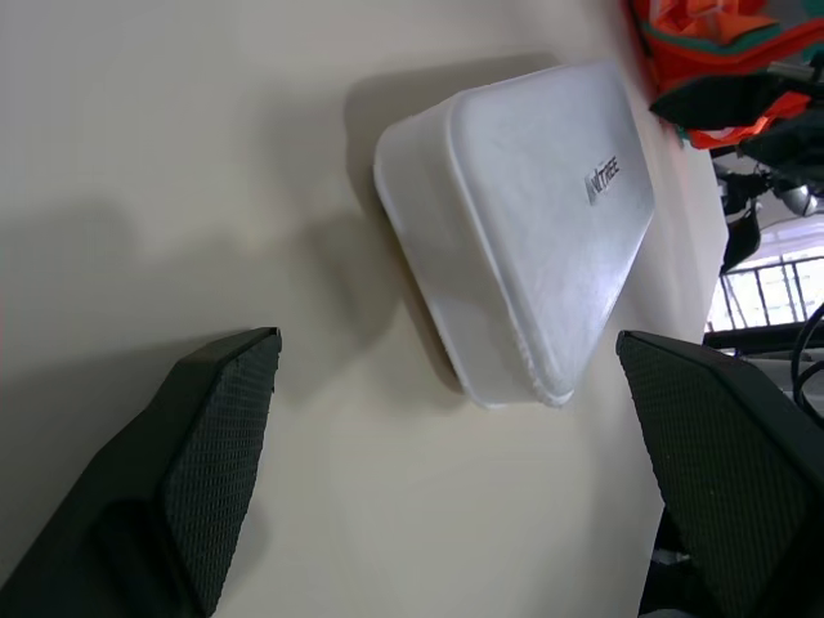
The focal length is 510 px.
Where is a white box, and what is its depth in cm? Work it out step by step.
Location: (516, 189)
Edge pixels: (485, 86), (575, 386)
Span in pixels = sqrt((575 - 485)**2 + (386 - 86)**2) = 313 px
True span ~ 7.6 cm
Depth = focal length * true span / span in pixels = 510 * 7.6 / 313 = 12.4 cm
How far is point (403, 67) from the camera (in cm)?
14.8
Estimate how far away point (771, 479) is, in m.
0.06
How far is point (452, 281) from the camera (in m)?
0.12
